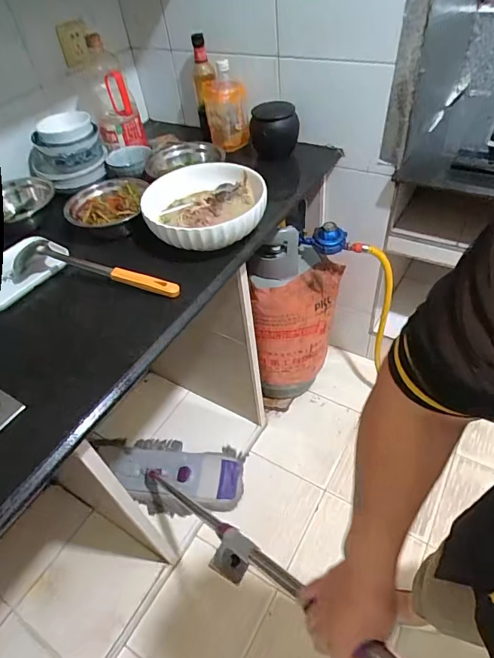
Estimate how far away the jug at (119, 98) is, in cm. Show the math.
Edges: (93, 31), (126, 145)
True size ≈ 29.7 cm
Size in the image = √((126 − 93)² + (145 − 31)²) = 119 px
Focal length ≈ 420 px
Depth = focal length × true size ÷ size in the image = 420 × 29.7 ÷ 119 = 104.8 cm
